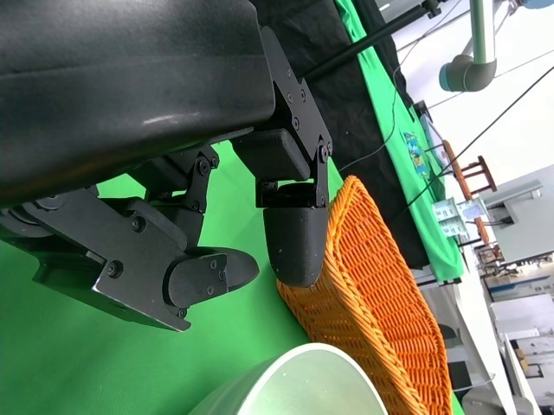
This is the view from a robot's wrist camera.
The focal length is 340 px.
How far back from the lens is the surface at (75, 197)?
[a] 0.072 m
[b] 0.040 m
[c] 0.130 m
a
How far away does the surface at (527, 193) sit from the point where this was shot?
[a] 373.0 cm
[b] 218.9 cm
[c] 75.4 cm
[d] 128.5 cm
d
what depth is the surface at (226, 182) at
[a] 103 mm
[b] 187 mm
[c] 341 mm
c
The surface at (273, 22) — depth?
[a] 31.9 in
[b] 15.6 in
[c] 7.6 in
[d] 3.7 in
a
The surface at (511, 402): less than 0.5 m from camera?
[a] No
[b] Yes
a
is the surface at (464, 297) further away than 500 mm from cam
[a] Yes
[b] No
a
